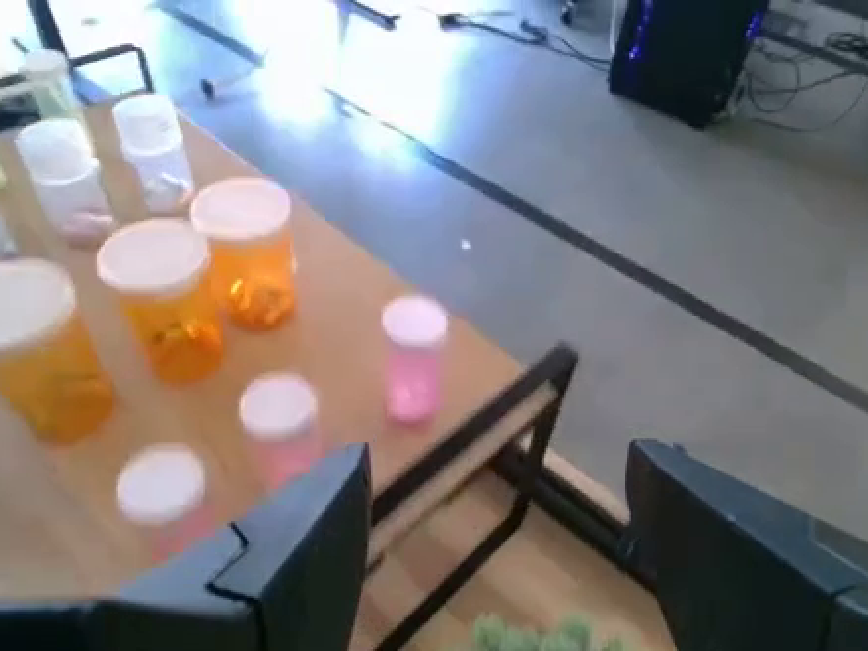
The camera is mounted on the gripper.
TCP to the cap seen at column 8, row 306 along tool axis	0.136m
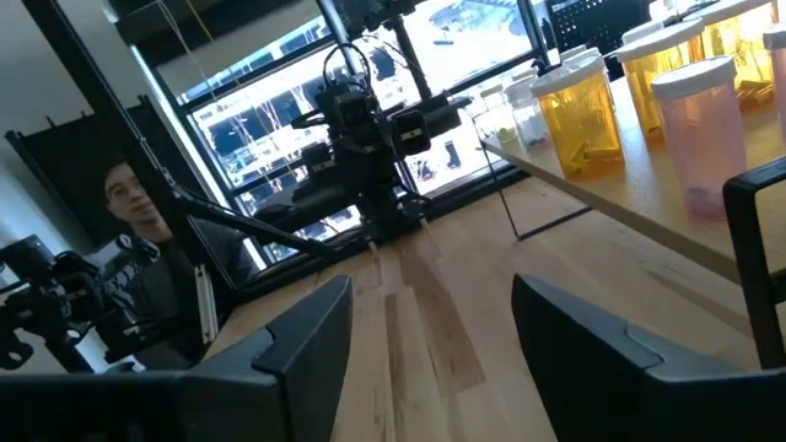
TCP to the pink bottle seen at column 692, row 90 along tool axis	0.063m
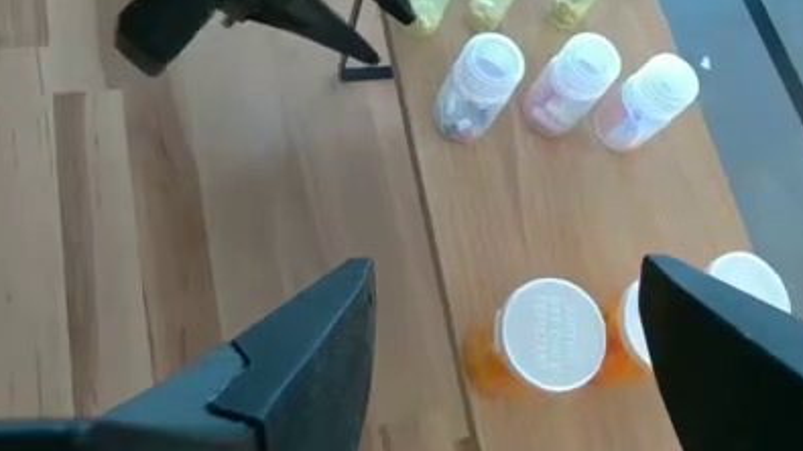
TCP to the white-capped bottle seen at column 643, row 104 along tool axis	0.249m
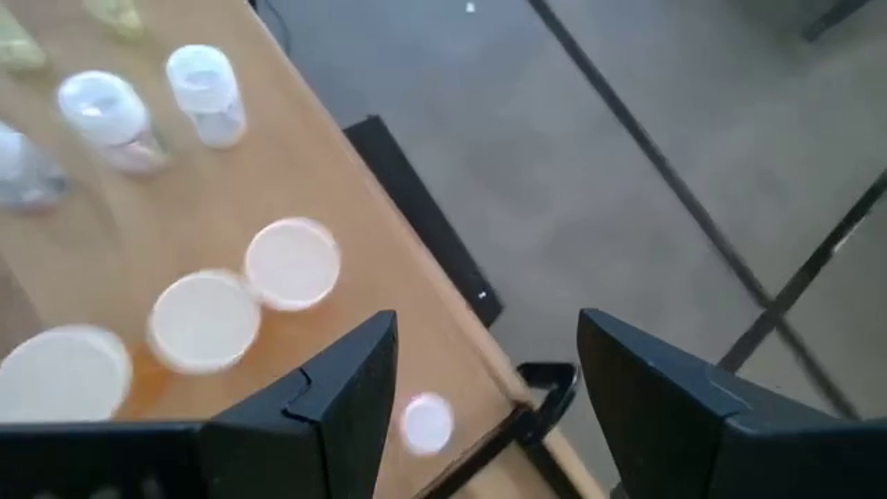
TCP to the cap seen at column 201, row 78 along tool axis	0.154m
